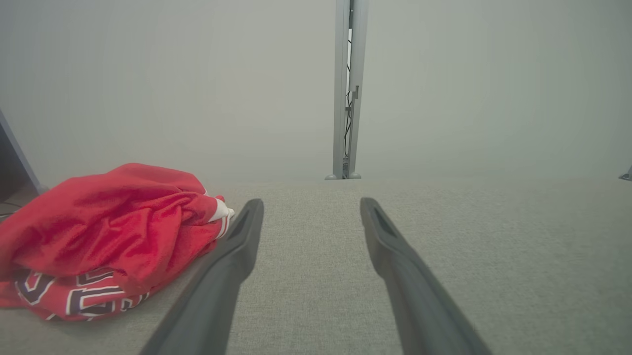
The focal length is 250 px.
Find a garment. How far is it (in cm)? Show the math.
Position in the image: (108, 235)
Endpoints: (95, 175), (129, 307)
Apparent span = sqrt((129 - 95)^2 + (307 - 175)^2) = 136 px
True span: about 12.0 cm
Distance from the camera = focal length * true span / apparent span = 250 * 12.0 / 136 = 22.1 cm
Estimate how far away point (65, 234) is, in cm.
18.8
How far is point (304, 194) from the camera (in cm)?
40.3
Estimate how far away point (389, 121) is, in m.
0.699
